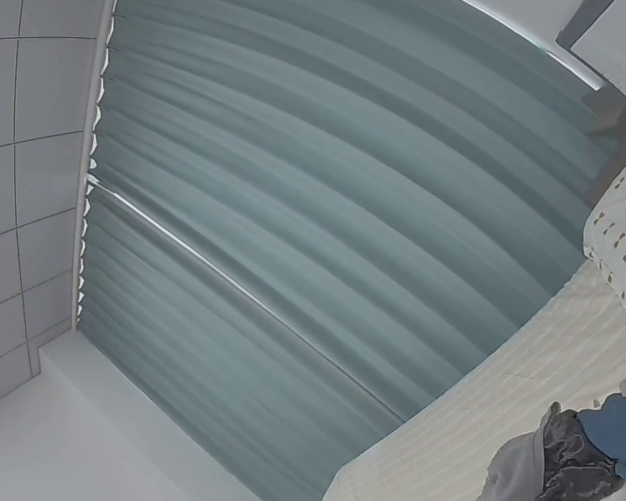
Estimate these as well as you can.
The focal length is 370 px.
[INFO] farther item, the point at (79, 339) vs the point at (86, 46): the point at (79, 339)
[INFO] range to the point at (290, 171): 1.83 metres
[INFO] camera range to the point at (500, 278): 1.58 metres
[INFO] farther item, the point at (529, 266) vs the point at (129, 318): the point at (129, 318)
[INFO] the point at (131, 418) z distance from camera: 2.65 metres
